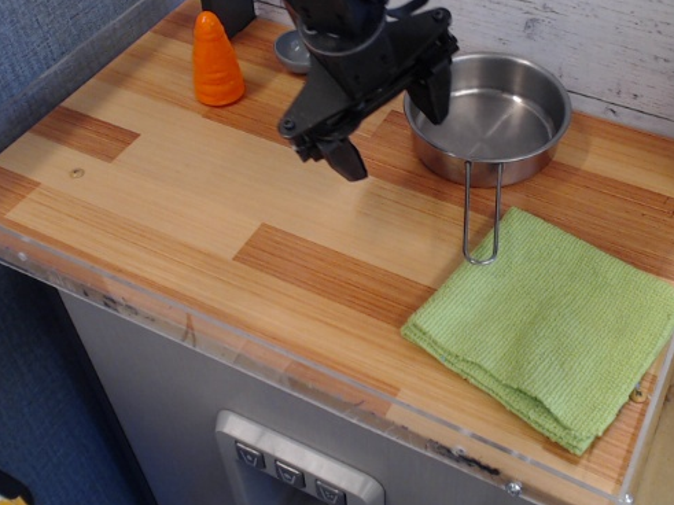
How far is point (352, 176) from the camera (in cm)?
44.9
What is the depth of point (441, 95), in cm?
44.5
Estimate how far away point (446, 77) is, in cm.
43.4
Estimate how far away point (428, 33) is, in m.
0.41
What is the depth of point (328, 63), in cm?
39.9
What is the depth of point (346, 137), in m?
0.42
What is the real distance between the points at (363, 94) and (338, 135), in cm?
2.7
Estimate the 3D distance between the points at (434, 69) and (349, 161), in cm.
6.5
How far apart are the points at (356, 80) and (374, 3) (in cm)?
4.2
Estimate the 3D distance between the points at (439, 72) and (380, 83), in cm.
3.8
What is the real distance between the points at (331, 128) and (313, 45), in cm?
6.4
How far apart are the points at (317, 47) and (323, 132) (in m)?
0.06
